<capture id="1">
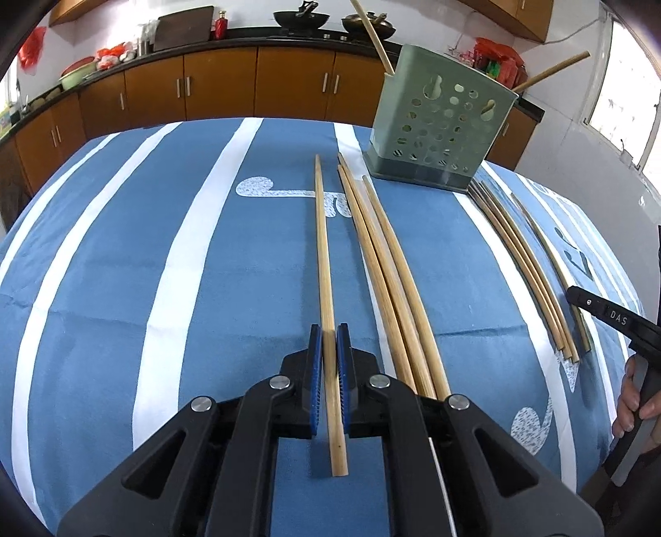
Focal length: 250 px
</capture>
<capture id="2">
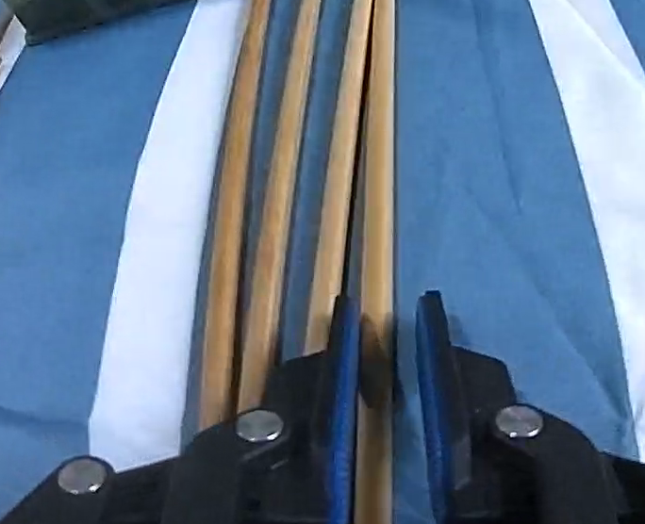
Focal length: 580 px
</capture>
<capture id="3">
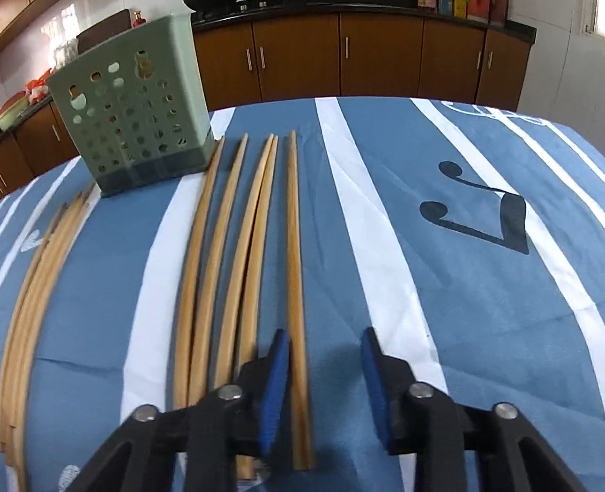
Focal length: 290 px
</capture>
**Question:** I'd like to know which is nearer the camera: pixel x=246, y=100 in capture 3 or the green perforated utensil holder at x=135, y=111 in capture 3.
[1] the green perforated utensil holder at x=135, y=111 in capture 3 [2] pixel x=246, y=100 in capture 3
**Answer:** 1

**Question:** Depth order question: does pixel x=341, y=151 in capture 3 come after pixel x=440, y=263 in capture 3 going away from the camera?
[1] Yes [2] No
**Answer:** 1

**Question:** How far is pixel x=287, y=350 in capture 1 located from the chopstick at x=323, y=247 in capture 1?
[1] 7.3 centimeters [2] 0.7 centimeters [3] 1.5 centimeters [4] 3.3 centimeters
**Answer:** 1

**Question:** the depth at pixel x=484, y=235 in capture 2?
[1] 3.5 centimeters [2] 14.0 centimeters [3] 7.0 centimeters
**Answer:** 2

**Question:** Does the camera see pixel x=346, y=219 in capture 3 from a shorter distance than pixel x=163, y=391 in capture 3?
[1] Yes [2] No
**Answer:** 2

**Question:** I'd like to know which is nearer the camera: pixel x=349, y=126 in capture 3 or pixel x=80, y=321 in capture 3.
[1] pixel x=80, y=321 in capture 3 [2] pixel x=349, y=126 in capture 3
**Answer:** 1

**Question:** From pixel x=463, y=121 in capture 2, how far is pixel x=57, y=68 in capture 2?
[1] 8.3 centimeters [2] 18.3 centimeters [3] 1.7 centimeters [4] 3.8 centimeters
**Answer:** 2

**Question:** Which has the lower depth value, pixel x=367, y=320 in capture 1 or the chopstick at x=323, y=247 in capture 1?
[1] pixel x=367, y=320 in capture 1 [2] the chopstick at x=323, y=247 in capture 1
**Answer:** 1

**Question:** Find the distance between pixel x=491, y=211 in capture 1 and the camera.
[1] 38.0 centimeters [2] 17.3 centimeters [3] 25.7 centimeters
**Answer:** 3

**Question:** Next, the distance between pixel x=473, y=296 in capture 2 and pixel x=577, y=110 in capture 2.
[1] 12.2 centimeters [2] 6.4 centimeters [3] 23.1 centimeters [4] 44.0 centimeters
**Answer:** 2

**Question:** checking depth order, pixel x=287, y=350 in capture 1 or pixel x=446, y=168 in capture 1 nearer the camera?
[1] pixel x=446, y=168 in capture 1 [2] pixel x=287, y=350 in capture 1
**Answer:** 2

